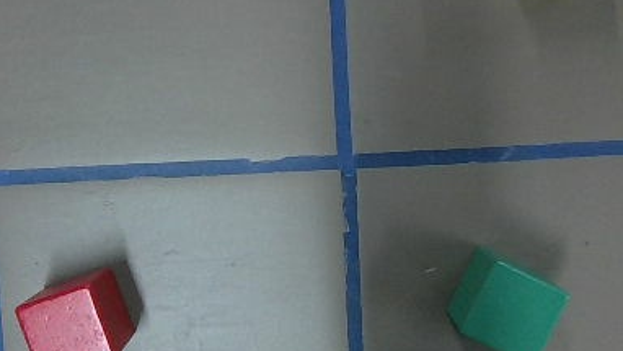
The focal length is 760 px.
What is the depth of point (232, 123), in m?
0.481
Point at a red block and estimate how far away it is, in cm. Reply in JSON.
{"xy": [77, 325], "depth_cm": 44.3}
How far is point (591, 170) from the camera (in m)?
0.478
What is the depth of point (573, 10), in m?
0.464
